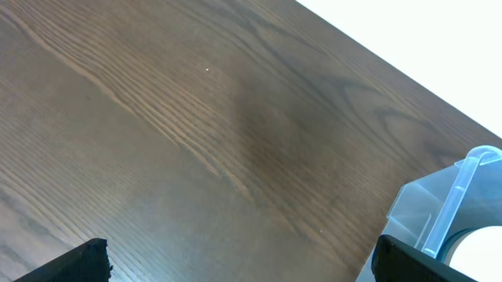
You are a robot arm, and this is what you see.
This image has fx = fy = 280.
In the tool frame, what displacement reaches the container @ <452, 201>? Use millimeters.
right by 229 millimetres / down by 100 millimetres / forward by 167 millimetres

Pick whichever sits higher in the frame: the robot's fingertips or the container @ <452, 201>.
the container @ <452, 201>

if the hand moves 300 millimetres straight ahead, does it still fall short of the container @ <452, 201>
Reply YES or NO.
NO

